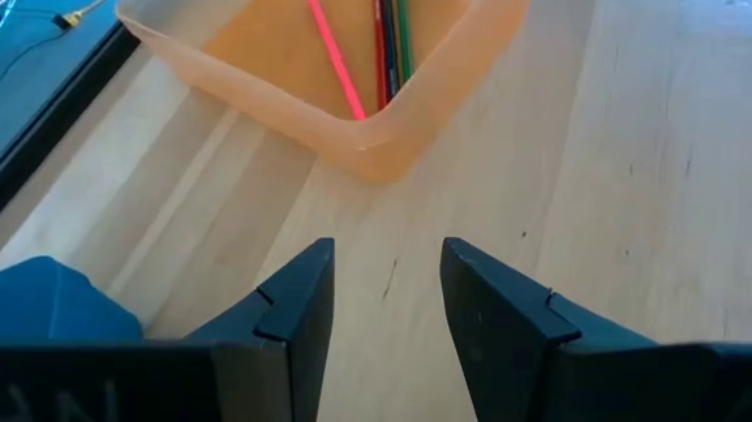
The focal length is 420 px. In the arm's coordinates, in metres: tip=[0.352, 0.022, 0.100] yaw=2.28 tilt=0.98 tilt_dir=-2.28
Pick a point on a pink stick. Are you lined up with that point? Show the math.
Pink stick: pixel (352, 97)
Where the gripper would land if lowered straight down: (422, 365)
Gap right in the image: about -0.030 m
Gap up in the image: about 0.176 m
Image right, in the arm's axes = (cos(yaw), sin(yaw)) = (cos(2.28), sin(2.28)) = (-0.651, 0.759)
Image up, in the arm's axes = (-sin(yaw), cos(yaw)) = (-0.759, -0.651)
Move = gap right * image right + gap up * image up = -0.030 * (-0.651, 0.759) + 0.176 * (-0.759, -0.651) = (-0.114, -0.137) m
Goal = tip + move = (0.352, 0.022) + (-0.114, -0.137) = (0.238, -0.115) m
Length of the move = sqrt((-0.114)^2 + (-0.137)^2) = 0.178 m
Lined up (within 0.02 m)? 0.178 >= 0.02, so no
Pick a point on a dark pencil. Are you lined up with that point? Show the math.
Dark pencil: pixel (387, 9)
Where the gripper would land if lowered straight down: (422, 365)
Gap right in the image: about 0.000 m
Gap up in the image: about 0.258 m
Image right, in the arm's axes = (cos(yaw), sin(yaw)) = (cos(2.28), sin(2.28)) = (-0.651, 0.759)
Image up, in the arm's axes = (-sin(yaw), cos(yaw)) = (-0.759, -0.651)
Move = gap right * image right + gap up * image up = 0.000 * (-0.651, 0.759) + 0.258 * (-0.759, -0.651) = (-0.196, -0.168) m
Goal = tip + move = (0.352, 0.022) + (-0.196, -0.168) = (0.156, -0.146) m
Length of the move = sqrt((-0.196)^2 + (-0.168)^2) = 0.258 m
Lined up (within 0.02 m)? 0.258 >= 0.02, so no
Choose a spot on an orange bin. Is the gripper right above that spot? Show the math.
Orange bin: pixel (216, 12)
Where the gripper would land if lowered straight down: (422, 365)
Gap right in the image: about -0.150 m
Gap up in the image: about 0.298 m
Image right, in the arm's axes = (cos(yaw), sin(yaw)) = (cos(2.28), sin(2.28)) = (-0.651, 0.759)
Image up, in the arm's axes = (-sin(yaw), cos(yaw)) = (-0.759, -0.651)
Move = gap right * image right + gap up * image up = -0.150 * (-0.651, 0.759) + 0.298 * (-0.759, -0.651) = (-0.129, -0.308) m
Goal = tip + move = (0.352, 0.022) + (-0.129, -0.308) = (0.223, -0.286) m
Length of the move = sqrt((-0.129)^2 + (-0.308)^2) = 0.334 m
Lined up (within 0.02 m)? 0.334 >= 0.02, so no
